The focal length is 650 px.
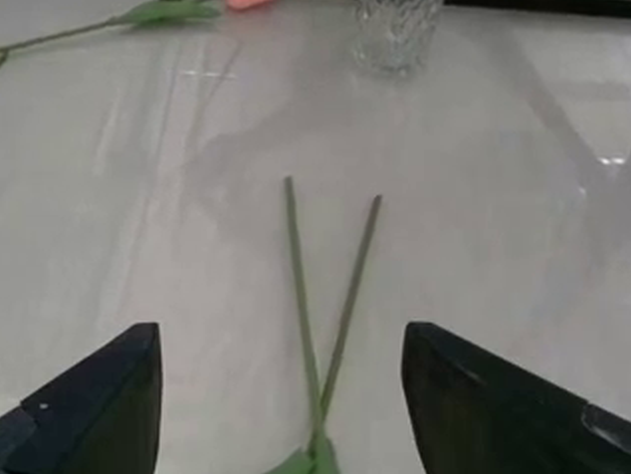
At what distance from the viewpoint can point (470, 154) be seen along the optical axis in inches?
18.32

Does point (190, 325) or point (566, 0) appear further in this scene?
point (566, 0)

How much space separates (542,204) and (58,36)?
389mm

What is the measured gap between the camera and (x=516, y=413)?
0.250 ft

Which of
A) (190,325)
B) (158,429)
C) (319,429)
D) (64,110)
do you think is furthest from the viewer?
(64,110)

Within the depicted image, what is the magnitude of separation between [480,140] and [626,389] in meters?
0.198

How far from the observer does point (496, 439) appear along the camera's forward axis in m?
0.079

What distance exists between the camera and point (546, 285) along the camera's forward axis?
15.40 inches

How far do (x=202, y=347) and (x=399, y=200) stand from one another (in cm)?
16.7

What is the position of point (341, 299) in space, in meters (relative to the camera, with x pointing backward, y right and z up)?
(-0.364, 0.013, -0.035)

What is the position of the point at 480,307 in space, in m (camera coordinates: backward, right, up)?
(-0.374, 0.090, -0.039)

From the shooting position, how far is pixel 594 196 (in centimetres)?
45.0

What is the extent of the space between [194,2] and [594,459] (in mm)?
545

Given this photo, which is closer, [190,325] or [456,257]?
[190,325]

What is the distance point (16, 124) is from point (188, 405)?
0.828 ft

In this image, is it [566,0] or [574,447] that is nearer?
[574,447]

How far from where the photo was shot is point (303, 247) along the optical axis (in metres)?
0.386

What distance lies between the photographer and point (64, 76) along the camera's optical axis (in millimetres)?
473

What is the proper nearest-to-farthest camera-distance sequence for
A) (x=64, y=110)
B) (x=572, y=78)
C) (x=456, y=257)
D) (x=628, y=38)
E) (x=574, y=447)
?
(x=574, y=447), (x=456, y=257), (x=64, y=110), (x=572, y=78), (x=628, y=38)

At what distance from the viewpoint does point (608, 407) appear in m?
0.341

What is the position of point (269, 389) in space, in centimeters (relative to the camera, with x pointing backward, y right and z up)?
(-31.9, -2.4, -7.6)

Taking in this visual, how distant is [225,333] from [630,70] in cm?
41.7

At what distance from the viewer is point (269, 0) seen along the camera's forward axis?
58.0 cm
